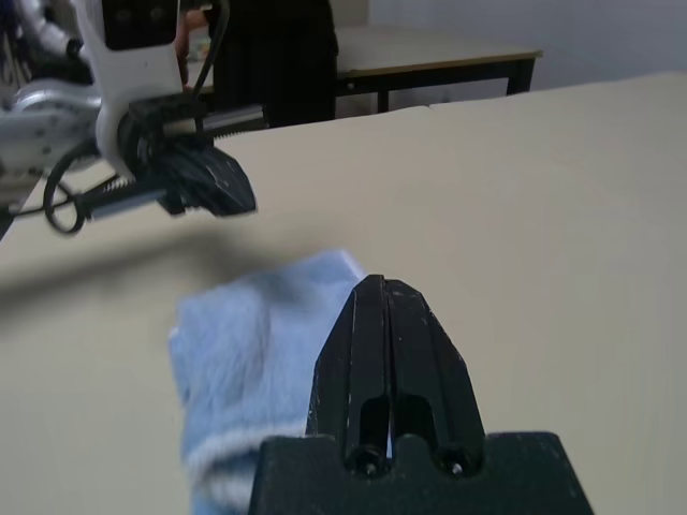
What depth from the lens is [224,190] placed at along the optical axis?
22.4 centimetres

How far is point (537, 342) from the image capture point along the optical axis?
24.7 centimetres

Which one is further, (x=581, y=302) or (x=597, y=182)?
(x=597, y=182)

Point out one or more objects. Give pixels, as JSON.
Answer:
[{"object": "towel", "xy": [253, 342]}]

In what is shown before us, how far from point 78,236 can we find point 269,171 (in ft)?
0.715

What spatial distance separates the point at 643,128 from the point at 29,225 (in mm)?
774

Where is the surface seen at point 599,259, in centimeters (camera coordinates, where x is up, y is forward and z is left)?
(-0.1, 31.8, -19.7)

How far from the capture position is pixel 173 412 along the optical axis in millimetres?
218

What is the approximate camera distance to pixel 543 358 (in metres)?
0.236

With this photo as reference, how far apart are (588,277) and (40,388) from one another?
1.169ft

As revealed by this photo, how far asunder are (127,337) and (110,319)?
0.027m

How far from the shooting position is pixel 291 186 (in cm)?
47.1

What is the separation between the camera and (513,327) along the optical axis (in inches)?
10.19

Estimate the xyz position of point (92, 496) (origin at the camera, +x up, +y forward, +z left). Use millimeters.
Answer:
(-104, 183, 106)

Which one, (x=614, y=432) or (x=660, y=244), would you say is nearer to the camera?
(x=614, y=432)

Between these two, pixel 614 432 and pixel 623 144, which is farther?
pixel 623 144

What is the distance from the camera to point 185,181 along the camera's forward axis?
0.243 m

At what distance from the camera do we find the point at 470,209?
0.399 meters
